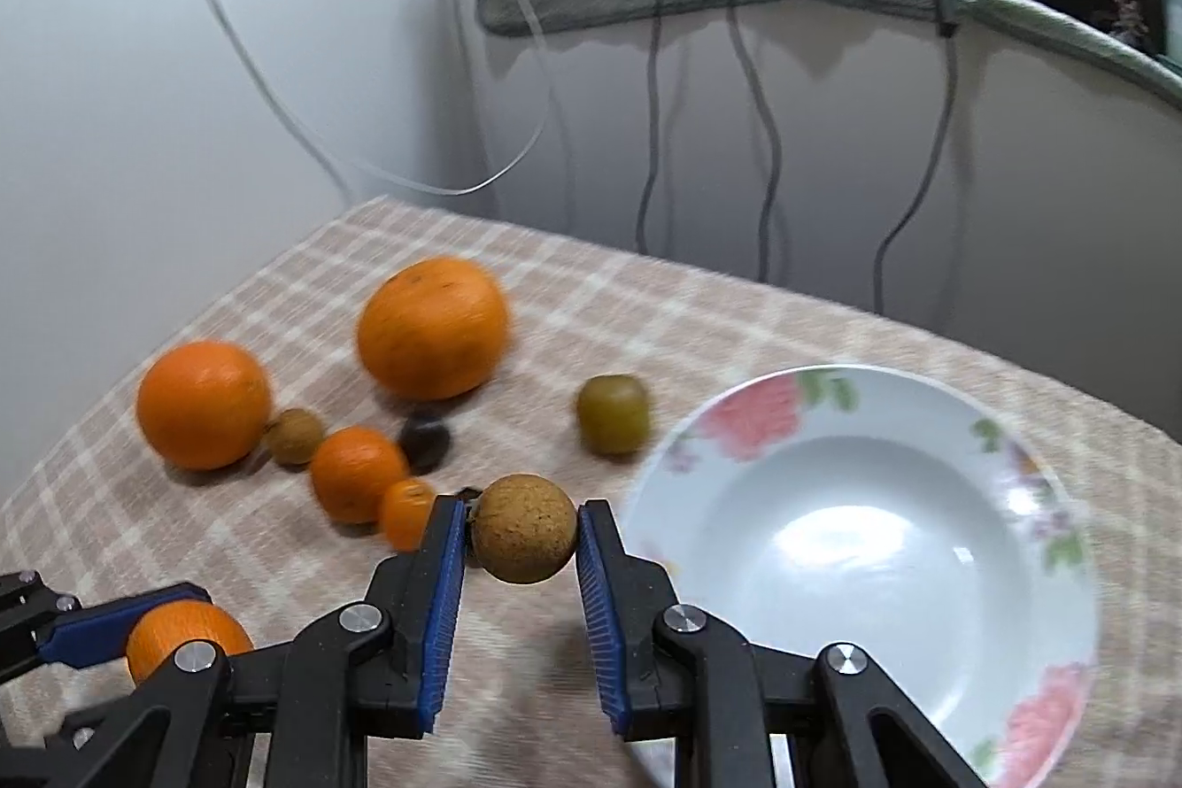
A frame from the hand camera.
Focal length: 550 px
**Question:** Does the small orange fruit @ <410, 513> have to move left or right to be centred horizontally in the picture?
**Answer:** Right.

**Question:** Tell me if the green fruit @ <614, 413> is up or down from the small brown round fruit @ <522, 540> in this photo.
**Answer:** Up.

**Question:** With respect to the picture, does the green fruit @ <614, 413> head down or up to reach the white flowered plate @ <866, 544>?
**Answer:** Down.

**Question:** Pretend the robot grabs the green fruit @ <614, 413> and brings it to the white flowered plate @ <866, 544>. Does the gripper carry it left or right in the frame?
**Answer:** Right.

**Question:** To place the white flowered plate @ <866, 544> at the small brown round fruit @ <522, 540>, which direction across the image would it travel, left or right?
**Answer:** Left.

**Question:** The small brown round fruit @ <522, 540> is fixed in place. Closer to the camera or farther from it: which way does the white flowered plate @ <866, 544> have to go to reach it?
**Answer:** Closer.

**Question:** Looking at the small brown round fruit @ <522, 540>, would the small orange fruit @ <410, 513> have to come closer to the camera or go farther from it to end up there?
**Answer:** Closer.

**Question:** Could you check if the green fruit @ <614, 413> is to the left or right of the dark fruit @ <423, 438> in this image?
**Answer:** Right.

